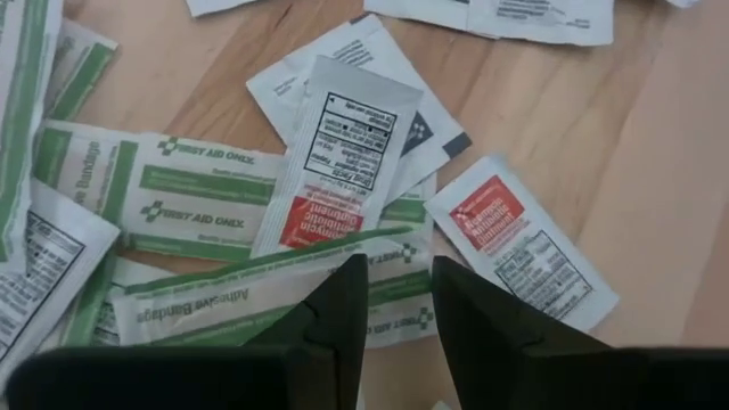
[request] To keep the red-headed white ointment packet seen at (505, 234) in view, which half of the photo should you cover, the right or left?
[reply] left
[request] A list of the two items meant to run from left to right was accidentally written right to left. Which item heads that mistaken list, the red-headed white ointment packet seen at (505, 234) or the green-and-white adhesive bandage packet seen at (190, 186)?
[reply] the red-headed white ointment packet
